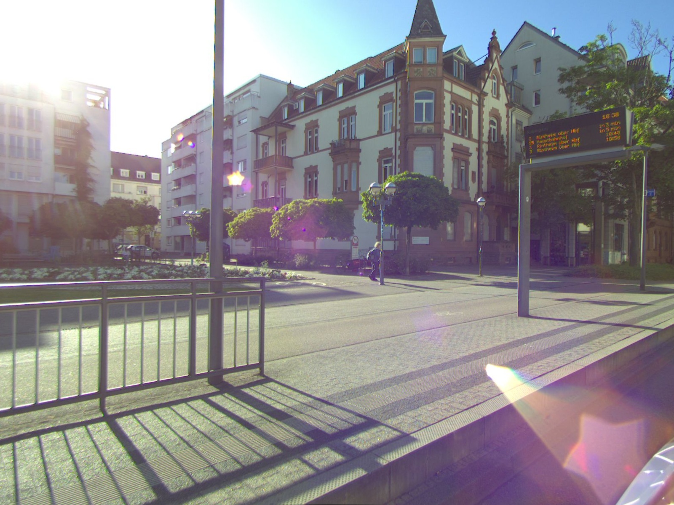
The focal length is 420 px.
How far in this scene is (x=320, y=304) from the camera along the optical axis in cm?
1065

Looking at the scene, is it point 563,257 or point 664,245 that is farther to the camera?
point 664,245

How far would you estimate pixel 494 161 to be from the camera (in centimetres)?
3449

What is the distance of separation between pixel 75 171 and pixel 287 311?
4515 cm

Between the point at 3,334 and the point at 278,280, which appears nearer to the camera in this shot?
the point at 3,334

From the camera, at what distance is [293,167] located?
40.5 meters

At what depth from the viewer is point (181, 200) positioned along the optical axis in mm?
61178

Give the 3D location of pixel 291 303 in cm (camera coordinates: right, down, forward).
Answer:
(-122, 131, 1112)

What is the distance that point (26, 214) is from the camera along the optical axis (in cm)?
4217

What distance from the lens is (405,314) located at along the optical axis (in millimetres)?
8166

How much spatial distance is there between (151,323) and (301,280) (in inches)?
349

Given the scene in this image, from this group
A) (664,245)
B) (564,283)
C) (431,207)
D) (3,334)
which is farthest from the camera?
(664,245)

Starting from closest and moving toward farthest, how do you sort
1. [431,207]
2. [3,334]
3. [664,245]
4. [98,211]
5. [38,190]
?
[3,334], [431,207], [98,211], [38,190], [664,245]

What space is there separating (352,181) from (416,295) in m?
26.6

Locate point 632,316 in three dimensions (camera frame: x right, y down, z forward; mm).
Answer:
(5218, 1082, 7458)

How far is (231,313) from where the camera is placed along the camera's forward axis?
9.26 m

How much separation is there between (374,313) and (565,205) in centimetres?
2756

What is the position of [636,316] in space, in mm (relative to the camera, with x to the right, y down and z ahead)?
(5226, 1070, 7363)

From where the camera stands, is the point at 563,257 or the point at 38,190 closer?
the point at 563,257

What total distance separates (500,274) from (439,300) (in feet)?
39.1

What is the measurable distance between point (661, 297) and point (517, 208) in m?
26.3

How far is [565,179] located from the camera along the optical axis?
3090 cm

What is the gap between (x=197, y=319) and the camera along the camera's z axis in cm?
831
